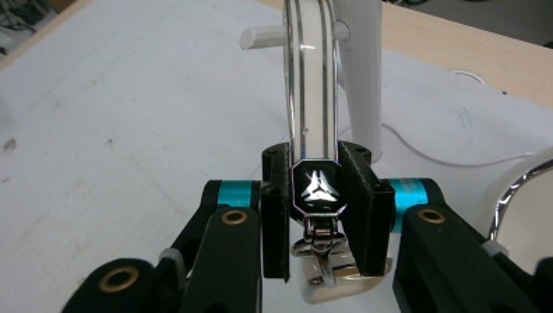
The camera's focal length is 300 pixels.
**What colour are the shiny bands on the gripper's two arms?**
They are teal blue.

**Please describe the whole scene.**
A black gripper is closed around a white, silver-striped band with a dark badge and shiny metal fittings. Behind it is a white upright post with a peg, standing over a pale work surface with a wooden edge. A thin white cable runs across the surface, and part of a white object with a chrome rim shows on the right.

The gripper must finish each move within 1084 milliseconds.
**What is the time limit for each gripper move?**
Each move must finish within 1084 milliseconds.

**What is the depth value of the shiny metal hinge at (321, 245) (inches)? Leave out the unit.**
3.8

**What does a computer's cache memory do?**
It keeps frequently used data close to the processor so it can be reached quickly.

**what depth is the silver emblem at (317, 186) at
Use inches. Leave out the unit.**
3.8

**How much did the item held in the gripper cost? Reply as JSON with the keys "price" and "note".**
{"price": null, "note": "The price can't be told from the photo."}

